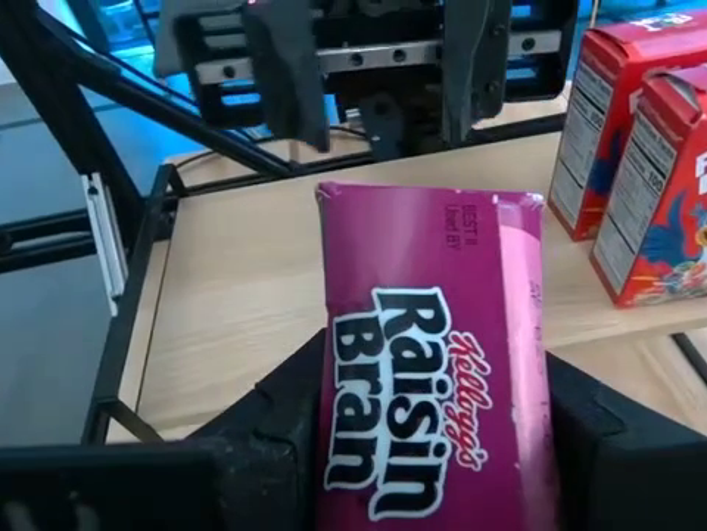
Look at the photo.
> How far into the scene is the surface at [61, 303], counting from the camera, in metres?
about 1.816 m
> Need depth of the surface at [554, 317] from the camera. Give it in metres.
about 0.274 m
> Guess how far the surface at [672, 316] is from the lens. Give it in metres.
about 0.262 m
> what depth is the surface at [245, 151] at
Give it in metres.
about 0.539 m
> If I'm looking through this camera, how far away is the surface at [68, 269], in metres?
about 1.949 m
> How far back from the lens is the surface at [209, 331], in metres?
about 0.303 m
> Looking at this photo, what's the depth of the surface at [609, 337], in metres?
about 0.261 m
> distance the surface at [554, 317] and the surface at [245, 151]
Give it in metres.
about 0.390 m
